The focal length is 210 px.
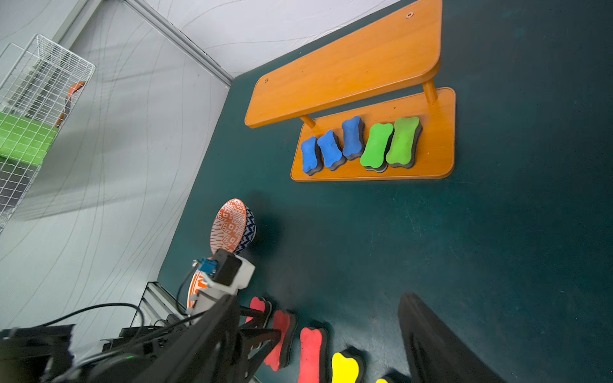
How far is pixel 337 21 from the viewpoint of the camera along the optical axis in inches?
21.53

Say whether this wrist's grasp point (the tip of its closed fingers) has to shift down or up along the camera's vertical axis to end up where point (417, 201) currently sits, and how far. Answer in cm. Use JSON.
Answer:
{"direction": "up", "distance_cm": 3.3}

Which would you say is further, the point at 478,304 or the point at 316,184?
the point at 316,184

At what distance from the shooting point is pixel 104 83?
0.585 meters

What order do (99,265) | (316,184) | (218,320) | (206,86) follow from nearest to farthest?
(218,320) < (316,184) < (99,265) < (206,86)

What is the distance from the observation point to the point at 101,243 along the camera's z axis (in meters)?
0.591

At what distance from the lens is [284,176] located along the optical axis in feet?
1.593

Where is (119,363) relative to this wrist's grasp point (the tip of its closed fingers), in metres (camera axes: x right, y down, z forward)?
(-0.142, 0.066, 0.059)

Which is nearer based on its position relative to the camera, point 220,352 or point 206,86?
point 220,352

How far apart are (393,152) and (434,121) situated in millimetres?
75

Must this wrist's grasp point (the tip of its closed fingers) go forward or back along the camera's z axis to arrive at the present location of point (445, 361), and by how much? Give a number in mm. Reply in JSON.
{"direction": "back", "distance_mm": 31}

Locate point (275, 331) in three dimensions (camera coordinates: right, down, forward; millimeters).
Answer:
(-51, 196, 314)

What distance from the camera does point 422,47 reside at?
0.691ft

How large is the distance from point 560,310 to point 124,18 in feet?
3.405

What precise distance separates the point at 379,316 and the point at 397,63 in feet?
0.930

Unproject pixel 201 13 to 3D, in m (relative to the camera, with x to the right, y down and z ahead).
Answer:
(-0.320, -0.478, 0.628)

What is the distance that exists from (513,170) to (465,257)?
0.369ft

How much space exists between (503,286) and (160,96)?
89.8 centimetres

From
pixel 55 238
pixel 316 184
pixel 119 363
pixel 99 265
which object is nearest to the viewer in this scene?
pixel 119 363

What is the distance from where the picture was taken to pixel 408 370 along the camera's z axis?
0.245 meters

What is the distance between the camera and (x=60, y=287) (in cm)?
53.7

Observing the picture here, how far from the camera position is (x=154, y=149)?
2.202ft

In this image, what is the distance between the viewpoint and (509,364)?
205mm

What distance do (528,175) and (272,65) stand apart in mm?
694

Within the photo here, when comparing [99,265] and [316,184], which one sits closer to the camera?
[316,184]

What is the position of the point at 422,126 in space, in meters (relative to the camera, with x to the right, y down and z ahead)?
(0.171, -0.088, 0.329)

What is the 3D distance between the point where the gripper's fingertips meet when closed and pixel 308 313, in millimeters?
277
